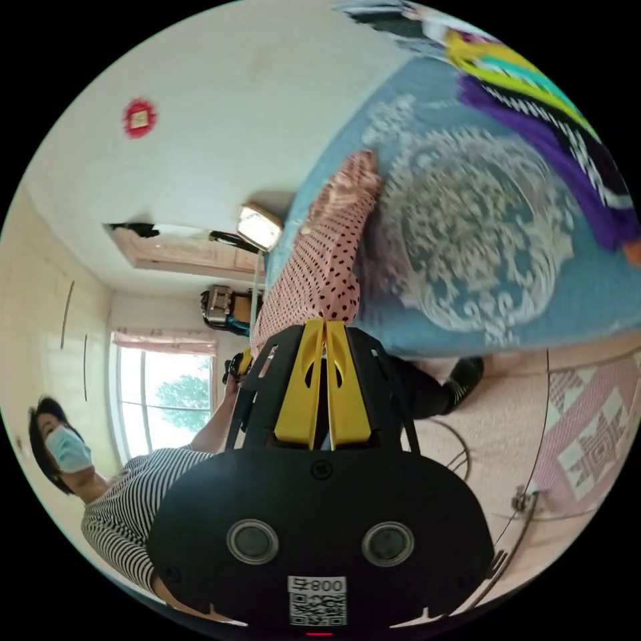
[INFO] the surface at (202, 223) depth estimate: 1154 millimetres
[INFO] camera depth of the surface at (250, 254): 1782 millimetres
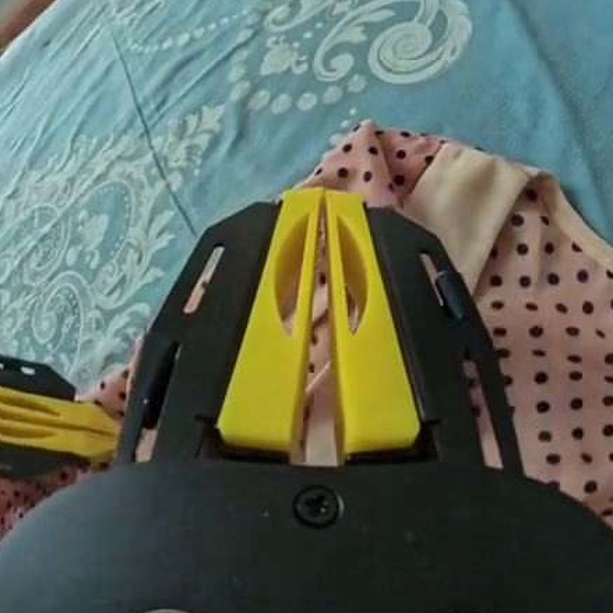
[INFO] the surface at (369, 0) depth estimate: 240 millimetres
[INFO] camera depth of the surface at (196, 513): 52 millimetres
